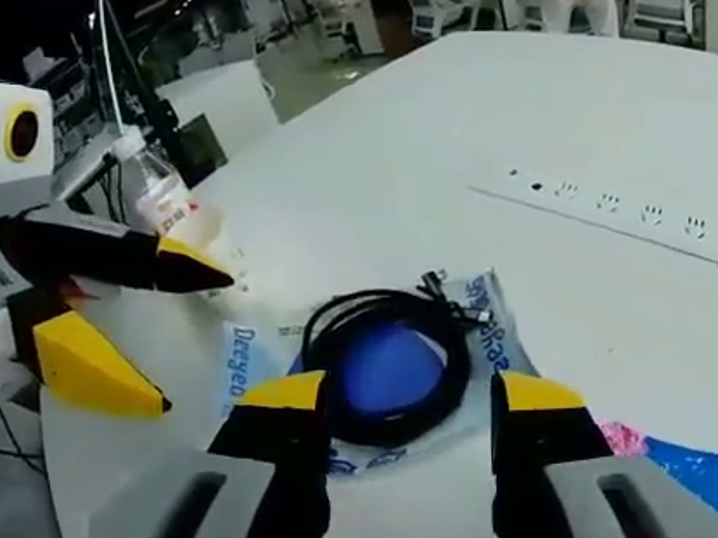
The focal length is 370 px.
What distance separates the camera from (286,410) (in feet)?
0.285

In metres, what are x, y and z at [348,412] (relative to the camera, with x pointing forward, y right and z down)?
(0.206, -0.008, 0.086)

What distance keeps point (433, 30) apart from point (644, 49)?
229.4cm

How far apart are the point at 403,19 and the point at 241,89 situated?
1.916 meters

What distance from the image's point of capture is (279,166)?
1.715 ft

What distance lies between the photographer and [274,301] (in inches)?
12.61

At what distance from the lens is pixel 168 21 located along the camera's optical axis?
3.612 meters

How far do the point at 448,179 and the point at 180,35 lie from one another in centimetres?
521.9

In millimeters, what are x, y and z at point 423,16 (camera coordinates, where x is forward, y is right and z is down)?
(2277, 451, -1922)

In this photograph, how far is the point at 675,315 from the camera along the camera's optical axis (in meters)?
0.172

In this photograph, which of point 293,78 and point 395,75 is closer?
point 395,75

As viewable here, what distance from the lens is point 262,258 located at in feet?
1.220

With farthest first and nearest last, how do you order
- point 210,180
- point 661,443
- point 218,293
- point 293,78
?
1. point 293,78
2. point 210,180
3. point 218,293
4. point 661,443

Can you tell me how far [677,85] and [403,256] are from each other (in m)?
0.496

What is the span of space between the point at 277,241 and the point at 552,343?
0.286m

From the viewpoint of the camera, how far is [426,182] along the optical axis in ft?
1.205

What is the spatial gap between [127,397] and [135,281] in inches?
4.29

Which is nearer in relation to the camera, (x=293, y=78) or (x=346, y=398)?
(x=346, y=398)

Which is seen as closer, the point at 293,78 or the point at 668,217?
the point at 668,217

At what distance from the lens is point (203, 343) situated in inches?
12.35

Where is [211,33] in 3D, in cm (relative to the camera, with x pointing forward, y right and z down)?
(393.4, -213.7, -307.2)

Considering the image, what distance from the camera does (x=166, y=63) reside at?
3.868 metres

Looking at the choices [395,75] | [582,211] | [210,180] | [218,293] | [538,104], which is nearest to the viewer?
[582,211]
